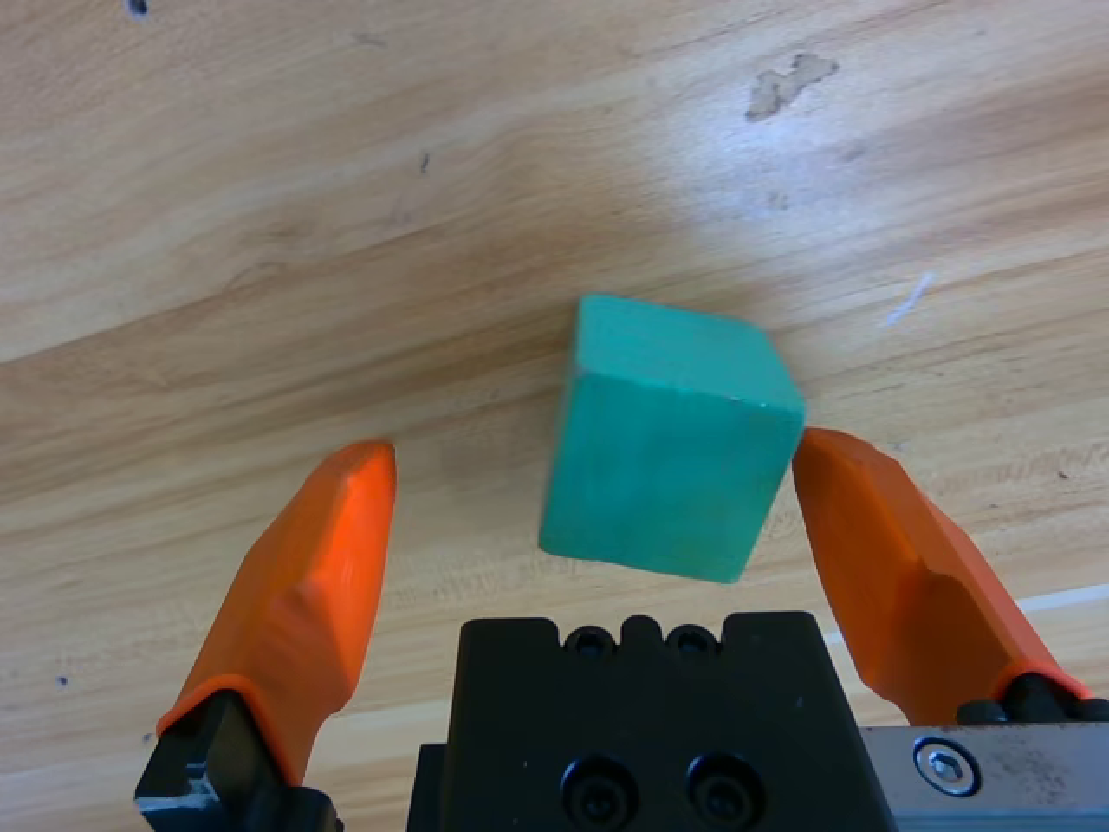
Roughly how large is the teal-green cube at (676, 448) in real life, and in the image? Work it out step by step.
Actual span ≈ 5.5 cm
Edges: (655, 571), (701, 313)
Apparent span = sqrt((701 - 655)^2 + (571 - 313)^2) = 262 px
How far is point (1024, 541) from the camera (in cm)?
17.5
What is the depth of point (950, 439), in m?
0.162
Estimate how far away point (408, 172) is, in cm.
13.8
